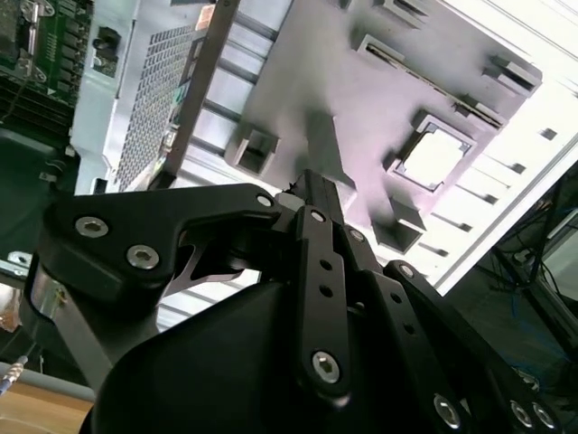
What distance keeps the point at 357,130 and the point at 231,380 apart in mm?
302

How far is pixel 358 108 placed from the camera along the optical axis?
323mm

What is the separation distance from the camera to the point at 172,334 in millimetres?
66

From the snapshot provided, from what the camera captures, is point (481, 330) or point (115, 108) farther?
point (481, 330)

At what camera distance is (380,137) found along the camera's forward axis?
13.27 inches

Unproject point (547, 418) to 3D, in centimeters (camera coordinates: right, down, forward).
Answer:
(6.0, 4.7, 8.2)

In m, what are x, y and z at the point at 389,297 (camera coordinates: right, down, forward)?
(0.027, 0.022, 0.096)

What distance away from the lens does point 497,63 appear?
0.290 meters

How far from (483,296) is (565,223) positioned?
0.582 meters

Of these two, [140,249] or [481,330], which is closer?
[140,249]

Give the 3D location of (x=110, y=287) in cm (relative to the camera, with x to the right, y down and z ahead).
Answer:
(-3.5, 1.4, 7.0)

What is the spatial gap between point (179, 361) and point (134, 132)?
18.3 cm

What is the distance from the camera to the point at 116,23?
0.147 meters

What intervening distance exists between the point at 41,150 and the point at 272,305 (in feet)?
1.151

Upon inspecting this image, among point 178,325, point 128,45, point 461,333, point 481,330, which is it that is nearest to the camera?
point 178,325

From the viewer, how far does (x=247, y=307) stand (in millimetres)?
79

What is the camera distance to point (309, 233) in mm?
108

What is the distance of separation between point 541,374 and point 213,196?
2346 mm

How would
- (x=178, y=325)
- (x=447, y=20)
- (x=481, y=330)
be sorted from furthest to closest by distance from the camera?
(x=481, y=330)
(x=447, y=20)
(x=178, y=325)

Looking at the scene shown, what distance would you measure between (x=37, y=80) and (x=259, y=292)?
333 mm

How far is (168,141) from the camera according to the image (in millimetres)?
317

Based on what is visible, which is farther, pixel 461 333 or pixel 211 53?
pixel 211 53

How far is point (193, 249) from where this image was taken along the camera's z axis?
10.1 centimetres
